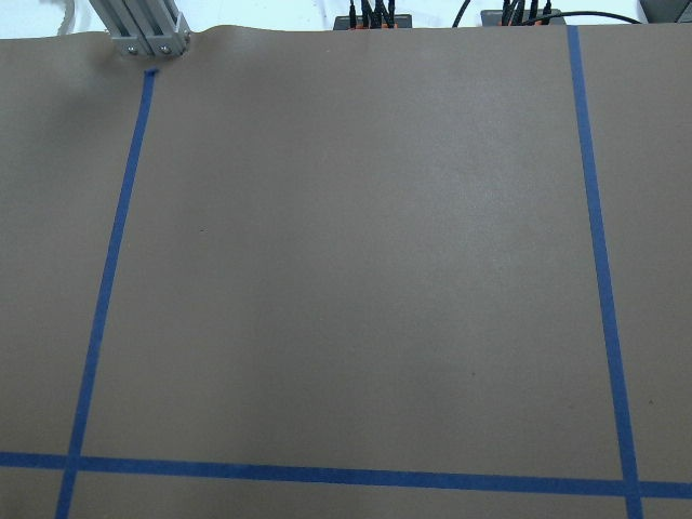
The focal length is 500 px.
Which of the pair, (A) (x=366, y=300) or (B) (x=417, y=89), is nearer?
(A) (x=366, y=300)

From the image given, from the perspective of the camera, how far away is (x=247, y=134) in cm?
45.5

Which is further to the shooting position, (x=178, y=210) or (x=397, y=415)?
(x=178, y=210)

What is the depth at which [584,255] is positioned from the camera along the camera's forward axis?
392mm

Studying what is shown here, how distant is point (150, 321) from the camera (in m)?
0.400

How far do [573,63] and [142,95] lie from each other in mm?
405

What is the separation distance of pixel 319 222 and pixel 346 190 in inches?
1.44

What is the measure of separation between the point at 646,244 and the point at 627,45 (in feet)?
0.651

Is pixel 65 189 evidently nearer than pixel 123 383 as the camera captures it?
No

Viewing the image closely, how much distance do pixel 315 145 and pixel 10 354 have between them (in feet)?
0.997

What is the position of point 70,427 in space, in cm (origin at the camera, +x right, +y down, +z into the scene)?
(-20.8, 12.8, 37.5)

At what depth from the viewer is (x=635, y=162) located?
1.368 feet

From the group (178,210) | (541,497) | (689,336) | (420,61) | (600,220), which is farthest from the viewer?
(420,61)

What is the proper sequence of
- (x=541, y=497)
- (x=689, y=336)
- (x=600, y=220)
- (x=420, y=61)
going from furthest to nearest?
(x=420, y=61) → (x=600, y=220) → (x=689, y=336) → (x=541, y=497)

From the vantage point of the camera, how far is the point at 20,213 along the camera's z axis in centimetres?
44.3

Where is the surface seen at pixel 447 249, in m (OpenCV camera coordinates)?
(0.081, -0.007, 0.402)

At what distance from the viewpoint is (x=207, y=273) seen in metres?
0.411

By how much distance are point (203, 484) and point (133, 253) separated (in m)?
0.195

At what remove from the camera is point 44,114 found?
0.480 metres

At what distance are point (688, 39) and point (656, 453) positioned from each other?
14.55 inches

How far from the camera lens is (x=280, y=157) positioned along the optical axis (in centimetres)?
44.4

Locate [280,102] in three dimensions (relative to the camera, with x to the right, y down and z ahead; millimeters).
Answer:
(-61, -145, 465)

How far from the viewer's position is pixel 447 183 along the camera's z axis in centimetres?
42.3
